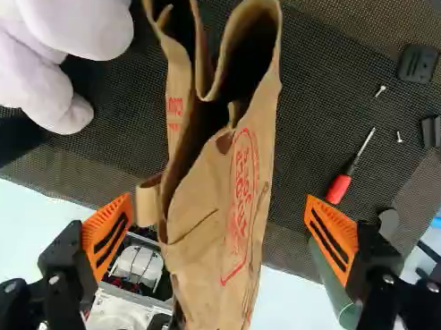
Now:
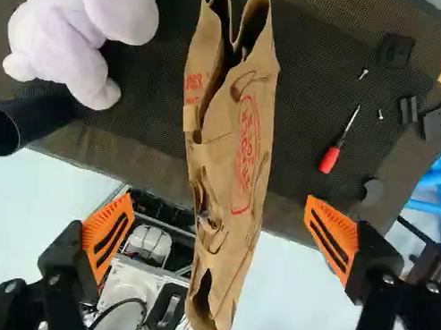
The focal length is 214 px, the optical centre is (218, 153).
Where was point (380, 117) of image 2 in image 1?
[398, 140]
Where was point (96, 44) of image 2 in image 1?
[53, 60]
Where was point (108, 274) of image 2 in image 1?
[92, 305]
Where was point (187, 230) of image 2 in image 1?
hidden
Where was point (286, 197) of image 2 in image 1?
[289, 228]
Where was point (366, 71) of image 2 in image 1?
[383, 87]
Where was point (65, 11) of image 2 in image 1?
[6, 22]
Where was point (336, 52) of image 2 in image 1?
[348, 65]
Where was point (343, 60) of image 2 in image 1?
[356, 74]
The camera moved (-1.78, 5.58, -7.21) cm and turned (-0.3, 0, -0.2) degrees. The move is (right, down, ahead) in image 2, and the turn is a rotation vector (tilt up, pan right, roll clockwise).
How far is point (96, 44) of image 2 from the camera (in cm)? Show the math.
Same point in image 1: (53, 60)
Lens distortion: small
Corrected for the turn = (53, 60) rotated by (0.3, 0, 0.2) degrees = (53, 58)
Disparity in x = 53 − 96 = -43 px
Pixels from centre = 53 − 218 = -165 px
Depth = (focal length × move right − pixels from centre × move ahead) ÷ disparity = (214 × (-1.78) − (-165) × (-7.21)) ÷ (-43) = (-380.92 − 1189.65) ÷ (-43) = -1570.57 ÷ (-43) = 36.5 cm
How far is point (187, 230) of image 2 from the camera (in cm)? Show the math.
Same point in image 1: hidden, so can't triangulate
Depth ≈ 112.4 cm
